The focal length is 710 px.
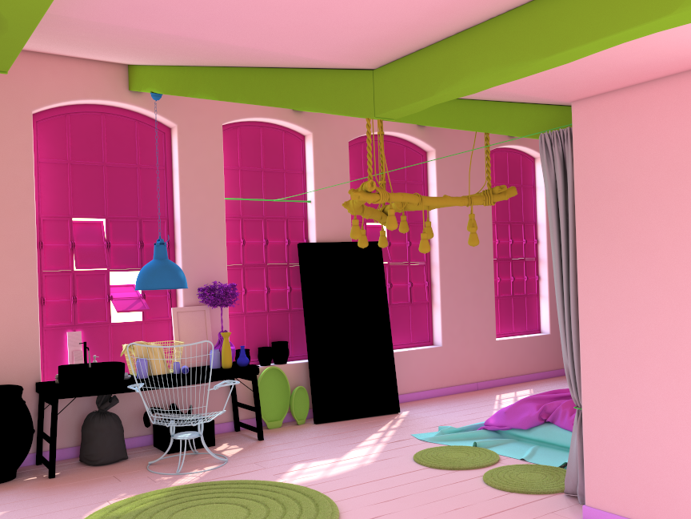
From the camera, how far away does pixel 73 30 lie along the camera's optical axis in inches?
151

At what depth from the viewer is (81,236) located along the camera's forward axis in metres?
7.68

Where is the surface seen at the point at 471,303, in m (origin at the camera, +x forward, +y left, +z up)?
(10.46, -1.87, -0.65)

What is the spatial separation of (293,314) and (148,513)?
4.03 m

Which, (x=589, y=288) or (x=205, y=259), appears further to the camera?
(x=205, y=259)

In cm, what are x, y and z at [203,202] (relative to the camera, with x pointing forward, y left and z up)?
(820, 163, 66)

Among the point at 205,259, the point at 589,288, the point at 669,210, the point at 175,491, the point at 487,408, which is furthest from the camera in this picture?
the point at 487,408

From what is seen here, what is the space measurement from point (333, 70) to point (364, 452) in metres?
4.07

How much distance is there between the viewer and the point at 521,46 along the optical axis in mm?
3111

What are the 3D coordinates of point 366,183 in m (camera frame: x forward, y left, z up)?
(5.58, -0.17, 0.59)

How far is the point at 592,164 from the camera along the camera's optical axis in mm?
4810

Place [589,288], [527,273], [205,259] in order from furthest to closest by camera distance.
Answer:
[527,273], [205,259], [589,288]

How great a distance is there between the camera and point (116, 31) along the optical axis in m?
3.60

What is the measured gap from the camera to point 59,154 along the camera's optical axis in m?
7.57

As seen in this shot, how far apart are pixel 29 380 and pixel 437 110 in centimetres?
479

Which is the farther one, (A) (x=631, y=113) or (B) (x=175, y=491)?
(B) (x=175, y=491)

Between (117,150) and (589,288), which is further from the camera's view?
(117,150)

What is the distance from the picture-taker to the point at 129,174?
7969mm

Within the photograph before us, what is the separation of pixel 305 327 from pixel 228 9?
596 centimetres

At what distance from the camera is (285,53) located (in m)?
3.69

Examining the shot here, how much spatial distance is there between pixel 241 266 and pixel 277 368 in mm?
1315

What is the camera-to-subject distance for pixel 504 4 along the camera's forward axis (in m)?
3.10

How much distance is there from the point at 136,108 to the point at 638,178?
5.48 meters
